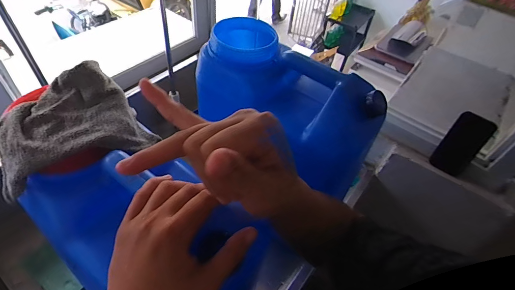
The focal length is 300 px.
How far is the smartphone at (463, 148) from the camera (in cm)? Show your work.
Edges: (483, 117), (443, 171)
Real span parallel to the image plane: about 16.1 cm
Span in the image = sqrt((483 - 443)^2 + (171 - 117)^2) = 67 px
Distance from the camera = focal length * real span / span in the image = 300 * 16.1 / 67 = 72.1 cm
